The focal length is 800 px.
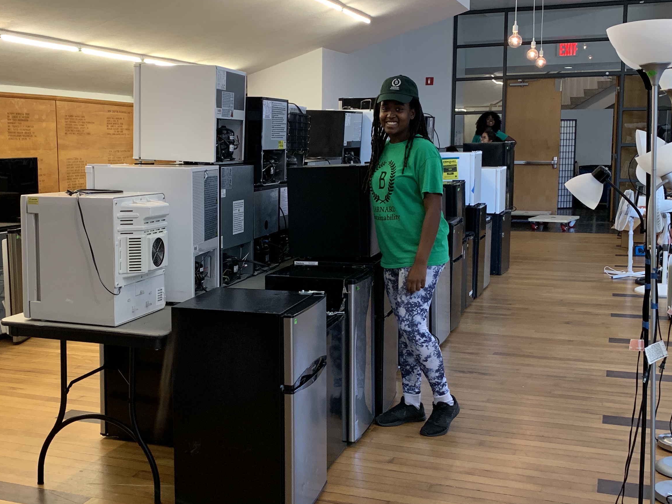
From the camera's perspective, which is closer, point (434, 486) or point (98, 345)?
point (434, 486)

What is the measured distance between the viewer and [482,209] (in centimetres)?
769

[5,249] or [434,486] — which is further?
[5,249]

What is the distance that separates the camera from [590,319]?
6861mm

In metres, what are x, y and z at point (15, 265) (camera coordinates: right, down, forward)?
(-2.50, 0.10, 6.01)

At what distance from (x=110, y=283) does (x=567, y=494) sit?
205 cm

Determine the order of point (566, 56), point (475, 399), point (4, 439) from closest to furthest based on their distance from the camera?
1. point (4, 439)
2. point (475, 399)
3. point (566, 56)

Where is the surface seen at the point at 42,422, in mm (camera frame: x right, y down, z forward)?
(-1553, 905, 4070)

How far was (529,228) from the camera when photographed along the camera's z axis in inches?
546

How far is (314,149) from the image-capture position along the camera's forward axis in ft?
18.4

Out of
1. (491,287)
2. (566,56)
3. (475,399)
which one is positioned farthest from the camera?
(566,56)

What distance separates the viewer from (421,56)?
14.4 m

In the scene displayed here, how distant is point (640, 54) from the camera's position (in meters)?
2.48

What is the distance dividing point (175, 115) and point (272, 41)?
5562mm

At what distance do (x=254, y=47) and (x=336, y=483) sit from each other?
655 cm

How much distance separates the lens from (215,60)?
29.4 ft

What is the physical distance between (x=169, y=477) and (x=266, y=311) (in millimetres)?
1081

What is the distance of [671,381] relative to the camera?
521cm

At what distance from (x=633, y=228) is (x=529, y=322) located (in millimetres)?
3059

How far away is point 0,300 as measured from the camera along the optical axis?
5841 mm

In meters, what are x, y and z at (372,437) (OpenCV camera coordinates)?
(0.18, 0.93, 4.00)

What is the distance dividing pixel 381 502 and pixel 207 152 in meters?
1.74

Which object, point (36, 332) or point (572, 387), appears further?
point (572, 387)
